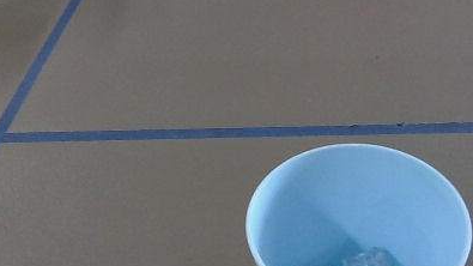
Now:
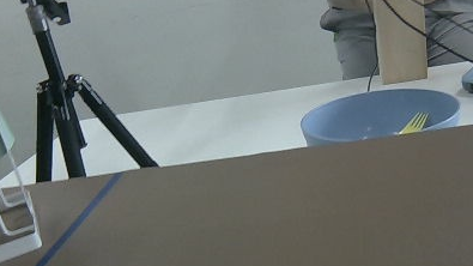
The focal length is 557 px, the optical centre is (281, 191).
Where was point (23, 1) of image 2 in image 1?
out of view
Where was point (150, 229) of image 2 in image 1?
out of view
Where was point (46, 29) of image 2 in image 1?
out of view
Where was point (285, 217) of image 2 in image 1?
out of view
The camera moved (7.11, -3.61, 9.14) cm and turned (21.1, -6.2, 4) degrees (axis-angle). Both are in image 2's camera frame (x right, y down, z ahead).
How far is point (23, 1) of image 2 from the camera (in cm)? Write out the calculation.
Same point in image 1: out of view, so can't triangulate
Estimated depth ≈ 76.2 cm
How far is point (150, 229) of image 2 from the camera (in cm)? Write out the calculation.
Same point in image 1: out of view, so can't triangulate
Estimated depth ≈ 49.2 cm
